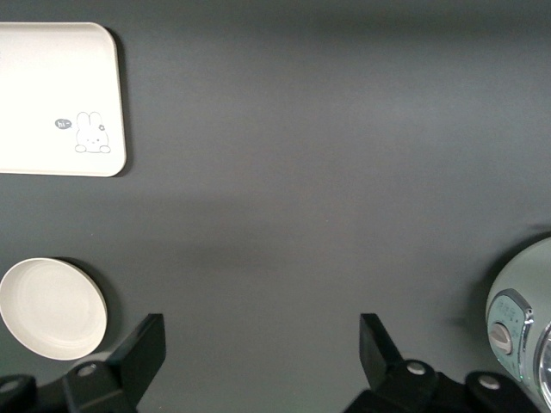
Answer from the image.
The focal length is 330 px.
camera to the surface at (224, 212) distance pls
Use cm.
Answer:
53.1 cm
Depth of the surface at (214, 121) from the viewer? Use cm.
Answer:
49.8 cm
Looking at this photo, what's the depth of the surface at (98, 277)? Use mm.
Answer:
584 mm
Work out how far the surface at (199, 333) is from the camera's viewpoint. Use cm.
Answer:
59.1 cm
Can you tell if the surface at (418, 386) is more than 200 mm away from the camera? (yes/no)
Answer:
No
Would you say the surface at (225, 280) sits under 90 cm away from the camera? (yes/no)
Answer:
Yes
